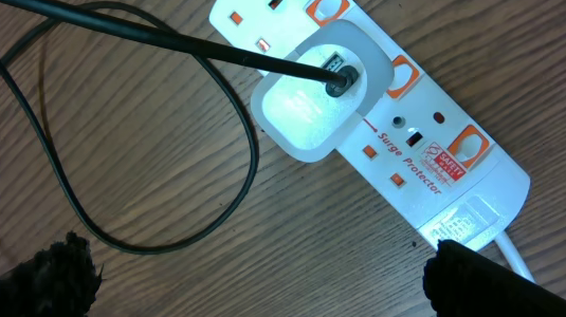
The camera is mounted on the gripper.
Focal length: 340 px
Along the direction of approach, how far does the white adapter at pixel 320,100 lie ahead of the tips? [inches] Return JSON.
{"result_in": 3.3}
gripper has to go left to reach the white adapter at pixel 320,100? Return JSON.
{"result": false}
